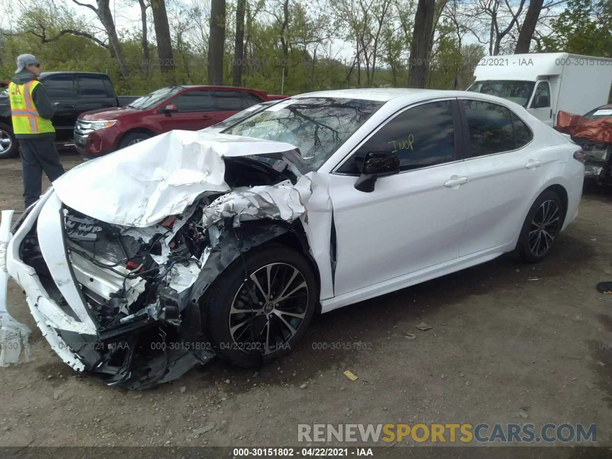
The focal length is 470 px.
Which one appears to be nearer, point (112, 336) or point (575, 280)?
point (112, 336)

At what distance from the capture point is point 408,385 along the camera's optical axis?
298 centimetres

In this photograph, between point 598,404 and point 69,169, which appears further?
point 69,169

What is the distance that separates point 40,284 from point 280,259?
1.47 meters

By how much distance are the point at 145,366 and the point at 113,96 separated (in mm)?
10053

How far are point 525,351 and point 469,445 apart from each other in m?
1.15

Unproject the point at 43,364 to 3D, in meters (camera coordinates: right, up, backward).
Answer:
(-1.69, -0.87, -3.04)

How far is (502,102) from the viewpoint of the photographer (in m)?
4.36

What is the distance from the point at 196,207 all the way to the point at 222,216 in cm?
28

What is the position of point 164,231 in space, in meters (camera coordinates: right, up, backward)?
(-0.86, -0.01, -2.89)

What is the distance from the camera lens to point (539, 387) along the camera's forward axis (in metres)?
3.02

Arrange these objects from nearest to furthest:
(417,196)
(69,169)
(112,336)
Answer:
(112,336)
(417,196)
(69,169)

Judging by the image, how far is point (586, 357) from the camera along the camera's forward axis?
11.1ft

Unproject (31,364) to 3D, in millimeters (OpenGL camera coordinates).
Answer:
(-1765, -871, -3037)

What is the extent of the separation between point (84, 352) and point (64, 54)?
23934 millimetres

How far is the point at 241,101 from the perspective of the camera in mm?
10273

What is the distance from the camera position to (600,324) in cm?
382

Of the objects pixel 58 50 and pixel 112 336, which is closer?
pixel 112 336

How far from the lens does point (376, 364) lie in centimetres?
320

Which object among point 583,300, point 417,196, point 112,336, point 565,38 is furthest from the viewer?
point 565,38

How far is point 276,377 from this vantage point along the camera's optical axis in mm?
3010

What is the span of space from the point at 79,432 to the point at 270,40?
2294 centimetres

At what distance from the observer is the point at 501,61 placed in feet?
39.2
